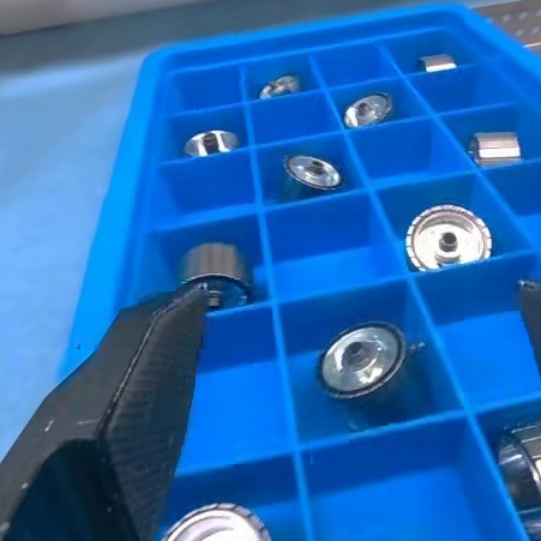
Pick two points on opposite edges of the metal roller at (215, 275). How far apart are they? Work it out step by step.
Real size ~ 3.1 cm
Edges: (180, 281), (251, 270)
Size in pixels = sqrt((251 - 180)**2 + (281 - 270)**2) = 72 px
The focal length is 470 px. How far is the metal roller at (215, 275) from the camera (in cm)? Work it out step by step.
Depth = focal length * real size / size in pixels = 470 * 3.1 / 72 = 20.2 cm
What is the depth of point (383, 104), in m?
0.298
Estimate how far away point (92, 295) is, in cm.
17.2
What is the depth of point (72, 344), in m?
0.160
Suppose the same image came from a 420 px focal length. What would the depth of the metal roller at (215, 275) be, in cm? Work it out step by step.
Depth = focal length * real size / size in pixels = 420 * 3.1 / 72 = 18.1 cm
